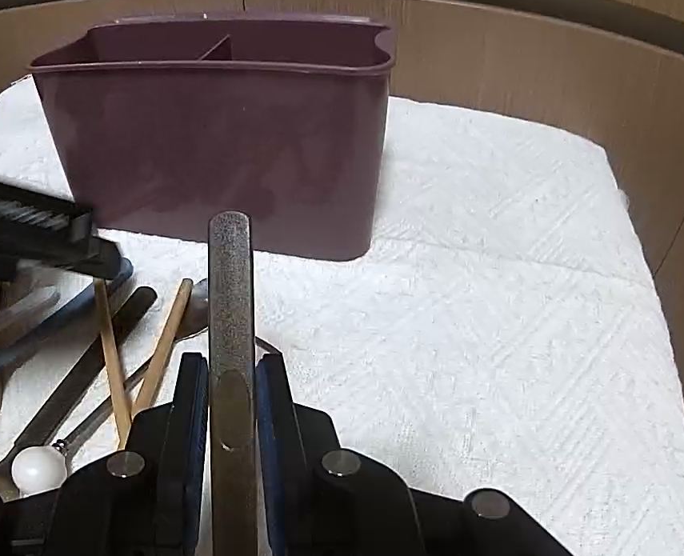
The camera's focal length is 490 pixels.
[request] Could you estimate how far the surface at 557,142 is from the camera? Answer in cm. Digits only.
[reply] 36.0
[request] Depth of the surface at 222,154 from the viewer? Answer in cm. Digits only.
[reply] 22.0
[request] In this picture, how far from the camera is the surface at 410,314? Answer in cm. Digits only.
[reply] 23.7
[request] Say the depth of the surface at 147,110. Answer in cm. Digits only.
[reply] 20.6
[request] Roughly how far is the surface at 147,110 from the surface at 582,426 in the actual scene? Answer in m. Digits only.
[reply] 0.245
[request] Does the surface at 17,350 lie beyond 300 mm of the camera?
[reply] no
